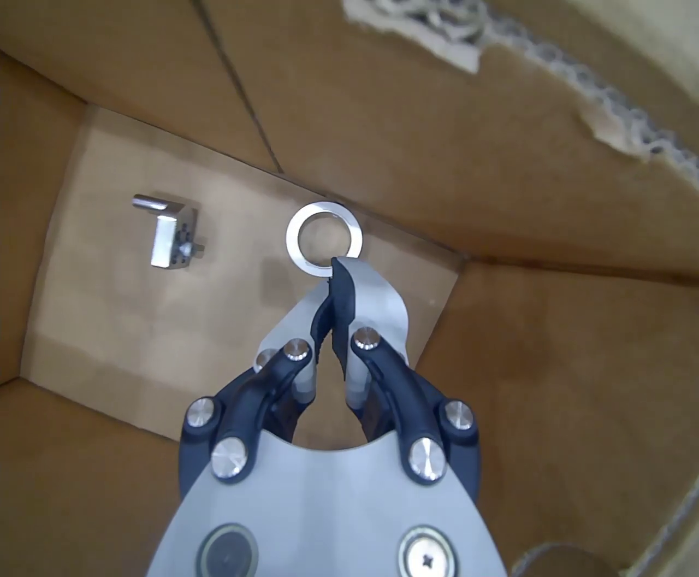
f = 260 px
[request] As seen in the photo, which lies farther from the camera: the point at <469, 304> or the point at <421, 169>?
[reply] point at <469, 304>
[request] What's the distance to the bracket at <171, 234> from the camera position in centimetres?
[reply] 15.8
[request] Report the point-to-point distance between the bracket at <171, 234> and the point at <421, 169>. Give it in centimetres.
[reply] 14.9
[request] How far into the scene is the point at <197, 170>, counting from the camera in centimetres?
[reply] 17.7
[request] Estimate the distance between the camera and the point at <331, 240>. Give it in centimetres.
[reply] 18.6
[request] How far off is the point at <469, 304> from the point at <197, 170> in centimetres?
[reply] 20.5
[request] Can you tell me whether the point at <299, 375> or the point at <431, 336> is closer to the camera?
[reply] point at <299, 375>
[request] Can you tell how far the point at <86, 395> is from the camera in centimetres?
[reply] 19.3
